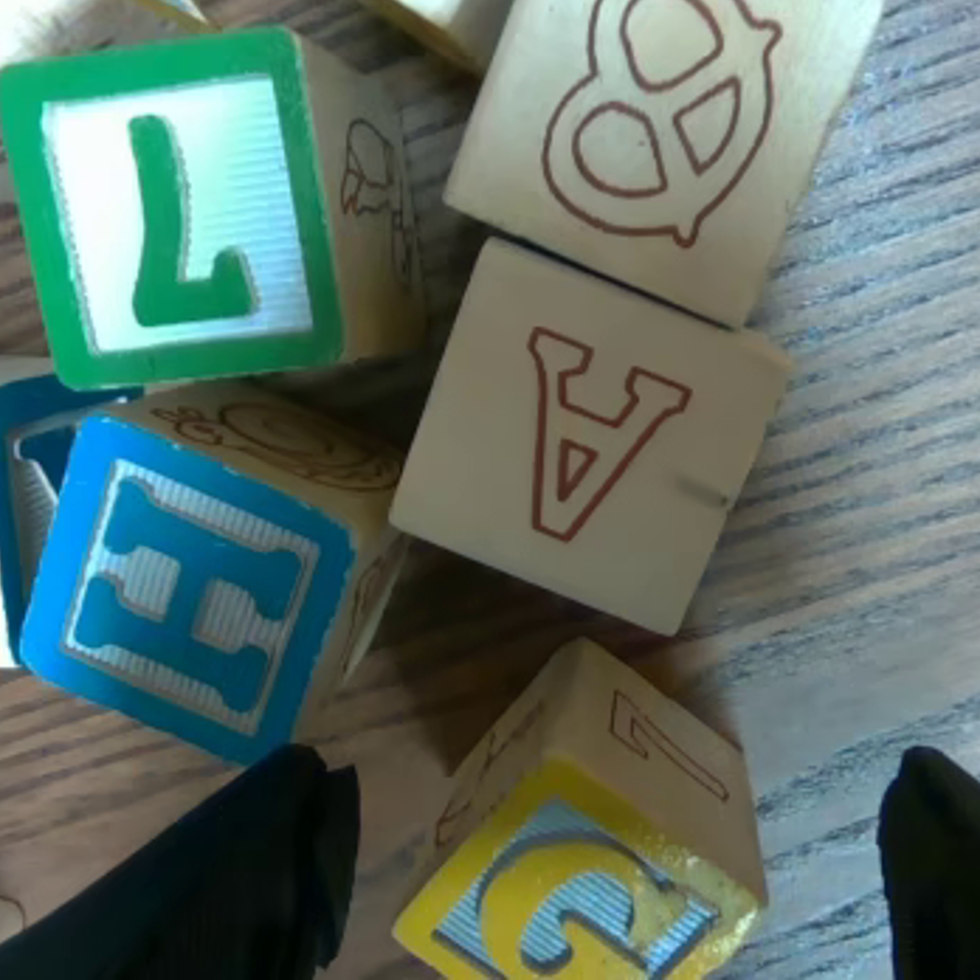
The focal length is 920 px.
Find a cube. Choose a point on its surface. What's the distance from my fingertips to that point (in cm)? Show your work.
Where the fingertips would meet: pixel (577, 798), depth ≈ 9.5 cm
Cube: pixel (204, 147), depth ≈ 8.1 cm
Forward = object depth − fingertip depth = 8.1 − 9.5 = -1.4 cm
Right of the fingertips ≈ -3.3 cm
Down from the fingertips ≈ -6.3 cm
Total distance = √(forward² + right² + down²) = √((-1.4)² + (-3.3)² + (-6.3)²) = 7.2 cm
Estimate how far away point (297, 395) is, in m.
0.117
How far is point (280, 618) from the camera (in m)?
0.091
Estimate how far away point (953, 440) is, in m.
0.111
